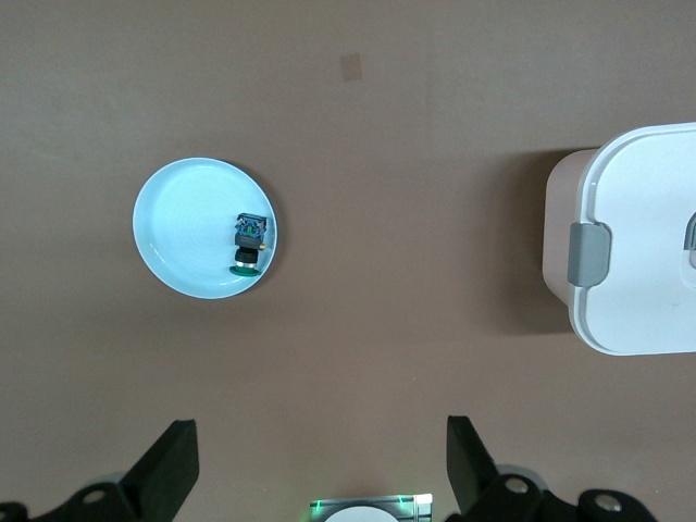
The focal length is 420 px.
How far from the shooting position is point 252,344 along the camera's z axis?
605 mm

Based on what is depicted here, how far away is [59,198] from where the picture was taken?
54.8 cm

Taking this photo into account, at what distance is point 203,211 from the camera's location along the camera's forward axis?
55.2 cm

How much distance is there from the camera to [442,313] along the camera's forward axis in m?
0.596

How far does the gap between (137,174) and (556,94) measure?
1.773 ft

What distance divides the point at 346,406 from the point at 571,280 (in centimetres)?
36.6

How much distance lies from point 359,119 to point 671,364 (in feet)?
1.901

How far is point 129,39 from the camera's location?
1.638 ft

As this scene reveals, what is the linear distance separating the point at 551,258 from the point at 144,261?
525mm

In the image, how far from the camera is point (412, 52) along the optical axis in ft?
1.664

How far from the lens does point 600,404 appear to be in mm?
637

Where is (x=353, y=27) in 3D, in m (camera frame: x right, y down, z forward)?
(0.003, -0.284, 0.499)

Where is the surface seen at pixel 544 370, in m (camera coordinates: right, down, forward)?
(0.286, 0.155, 0.621)

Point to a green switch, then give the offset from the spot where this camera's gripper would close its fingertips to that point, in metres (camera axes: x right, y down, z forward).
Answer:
[249, 243], offset (-0.119, -0.091, 0.370)

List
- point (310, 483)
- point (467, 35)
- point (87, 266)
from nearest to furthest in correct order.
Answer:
1. point (467, 35)
2. point (87, 266)
3. point (310, 483)

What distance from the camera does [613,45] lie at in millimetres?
507

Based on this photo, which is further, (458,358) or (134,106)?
(458,358)

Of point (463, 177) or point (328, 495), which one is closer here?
point (463, 177)
